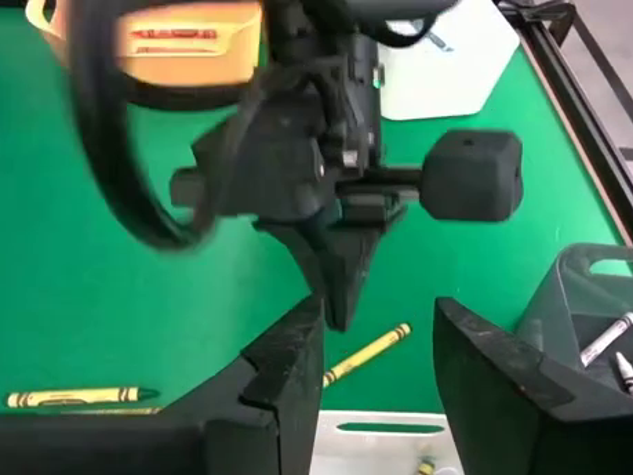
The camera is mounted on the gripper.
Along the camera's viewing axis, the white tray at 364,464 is 27.5 cm out.
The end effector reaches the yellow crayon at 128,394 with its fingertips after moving 14.7 cm left, 13.3 cm down and 13.6 cm forward.
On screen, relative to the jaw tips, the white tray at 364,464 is lower.
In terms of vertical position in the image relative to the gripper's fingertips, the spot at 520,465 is further down.
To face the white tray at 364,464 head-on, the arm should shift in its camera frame down.
